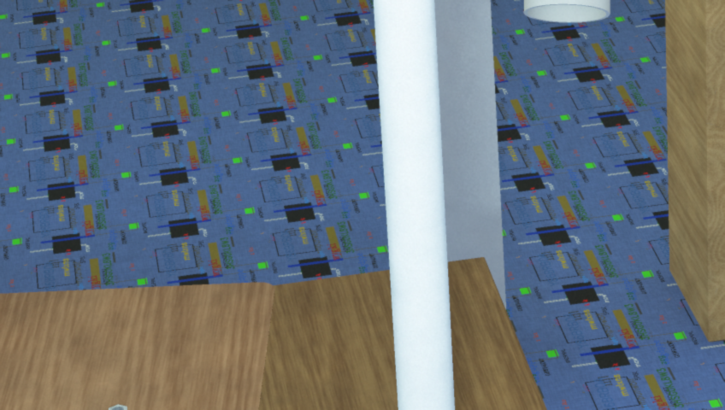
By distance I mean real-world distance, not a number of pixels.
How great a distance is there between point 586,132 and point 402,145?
269.0 centimetres

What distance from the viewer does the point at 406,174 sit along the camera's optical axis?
5.436ft

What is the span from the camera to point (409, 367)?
67.78 inches

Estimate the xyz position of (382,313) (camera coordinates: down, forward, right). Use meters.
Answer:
(0.100, 2.333, 0.019)

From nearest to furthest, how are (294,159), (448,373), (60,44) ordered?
(448,373) < (294,159) < (60,44)

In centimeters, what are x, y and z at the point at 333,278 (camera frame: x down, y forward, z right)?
(7.1, 239.7, -2.7)

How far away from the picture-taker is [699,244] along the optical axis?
3.64 m

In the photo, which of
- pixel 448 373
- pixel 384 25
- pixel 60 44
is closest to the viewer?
pixel 384 25

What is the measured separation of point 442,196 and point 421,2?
0.467 ft

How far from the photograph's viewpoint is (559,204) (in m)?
4.09

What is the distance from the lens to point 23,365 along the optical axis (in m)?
2.29

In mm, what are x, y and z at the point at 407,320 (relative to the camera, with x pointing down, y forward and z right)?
(79, 1705, 30)

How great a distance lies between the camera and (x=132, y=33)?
483.2cm

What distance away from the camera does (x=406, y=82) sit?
162.8cm

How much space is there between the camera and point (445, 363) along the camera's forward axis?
5.658 feet

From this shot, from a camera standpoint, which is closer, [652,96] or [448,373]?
[448,373]

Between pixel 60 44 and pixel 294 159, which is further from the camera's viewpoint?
pixel 60 44

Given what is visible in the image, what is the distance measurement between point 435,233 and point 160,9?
3.30 m

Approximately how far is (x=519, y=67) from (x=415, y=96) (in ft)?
9.69

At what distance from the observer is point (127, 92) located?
4.59 metres

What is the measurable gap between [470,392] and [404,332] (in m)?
0.50

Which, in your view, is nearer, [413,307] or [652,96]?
[413,307]

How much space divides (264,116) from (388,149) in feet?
9.24
